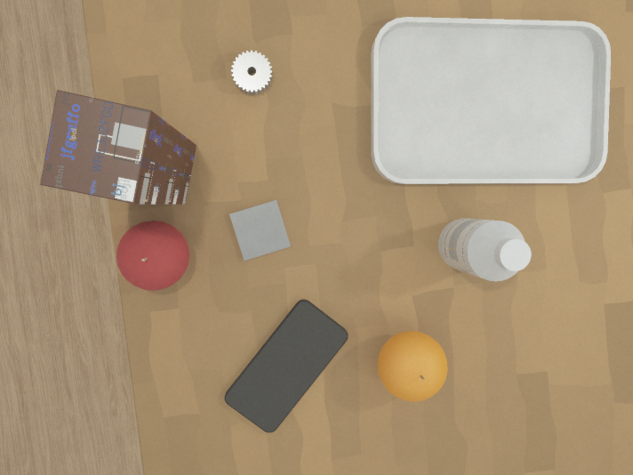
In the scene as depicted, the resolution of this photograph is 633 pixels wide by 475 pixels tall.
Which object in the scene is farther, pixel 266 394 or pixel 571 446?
pixel 571 446

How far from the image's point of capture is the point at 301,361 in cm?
60.0

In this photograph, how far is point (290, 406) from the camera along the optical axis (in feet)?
1.976

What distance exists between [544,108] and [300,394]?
1.441ft

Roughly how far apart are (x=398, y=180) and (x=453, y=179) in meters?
0.064

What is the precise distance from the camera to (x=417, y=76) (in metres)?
0.595

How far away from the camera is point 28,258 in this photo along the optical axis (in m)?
1.326

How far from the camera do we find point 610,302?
2.083 feet

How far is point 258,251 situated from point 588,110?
1.385 ft

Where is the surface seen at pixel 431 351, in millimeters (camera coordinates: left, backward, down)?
(-124, -556, 123)

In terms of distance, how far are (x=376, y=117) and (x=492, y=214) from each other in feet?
0.593

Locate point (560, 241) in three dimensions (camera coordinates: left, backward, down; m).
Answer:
(-0.295, -0.625, 0.005)

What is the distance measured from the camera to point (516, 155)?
0.610 metres

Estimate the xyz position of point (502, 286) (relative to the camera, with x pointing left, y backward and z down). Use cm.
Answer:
(-22.4, -62.2, 5.9)

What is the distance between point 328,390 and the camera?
2.012ft

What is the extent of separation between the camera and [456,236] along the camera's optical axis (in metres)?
0.559

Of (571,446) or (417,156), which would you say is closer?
(417,156)

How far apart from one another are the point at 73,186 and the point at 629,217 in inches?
24.10

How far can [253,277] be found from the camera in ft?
1.961

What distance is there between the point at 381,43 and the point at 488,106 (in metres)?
0.144
